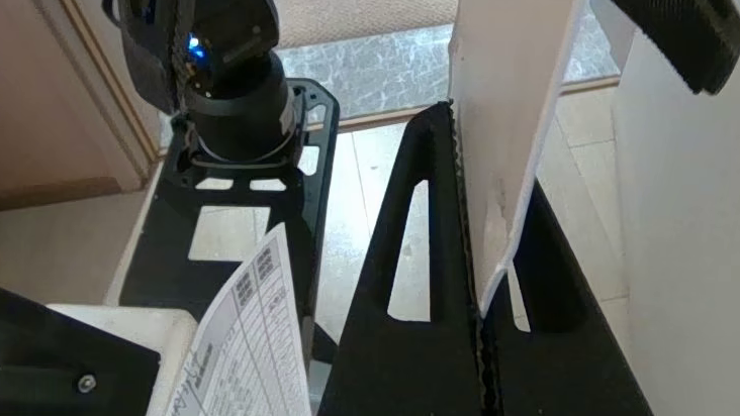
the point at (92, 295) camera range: 1.110 meters.
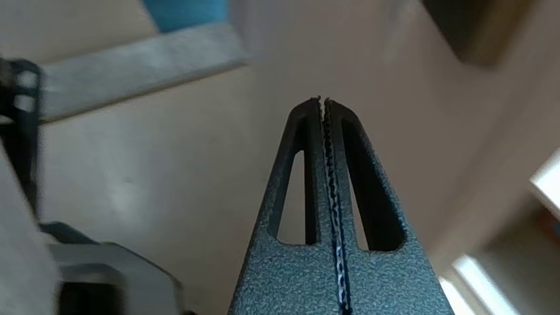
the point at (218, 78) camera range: 1.418 meters.
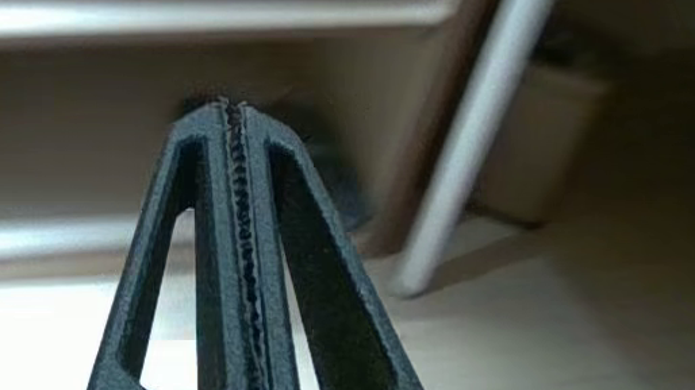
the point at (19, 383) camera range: 1.047 meters.
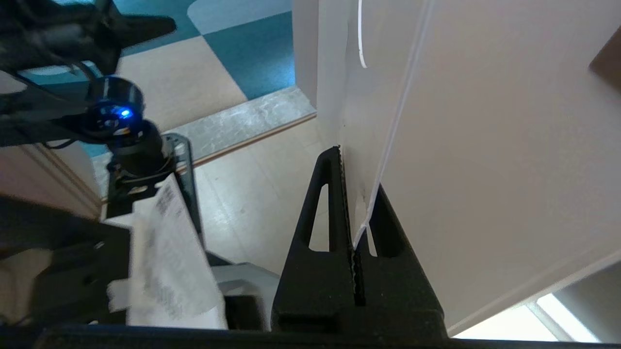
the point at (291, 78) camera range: 1.594 meters.
